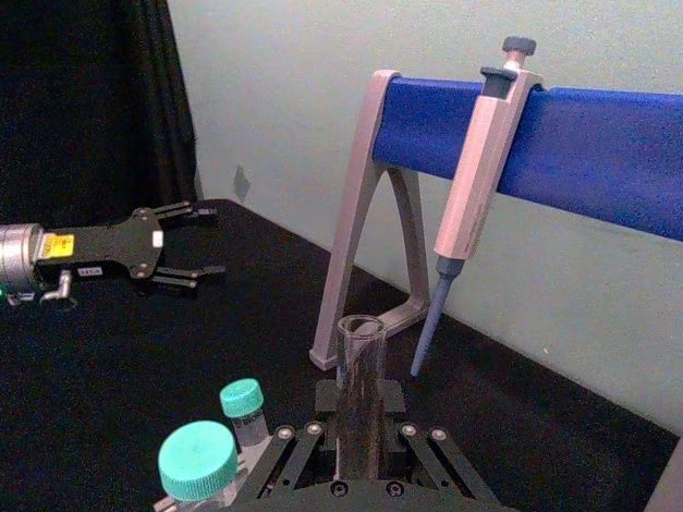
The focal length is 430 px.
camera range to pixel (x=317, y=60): 570 mm
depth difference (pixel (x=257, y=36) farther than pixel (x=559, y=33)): 319 mm
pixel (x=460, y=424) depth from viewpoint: 364 mm
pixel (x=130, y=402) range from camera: 388 mm
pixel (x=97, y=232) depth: 373 mm
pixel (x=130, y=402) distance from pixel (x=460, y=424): 295 mm
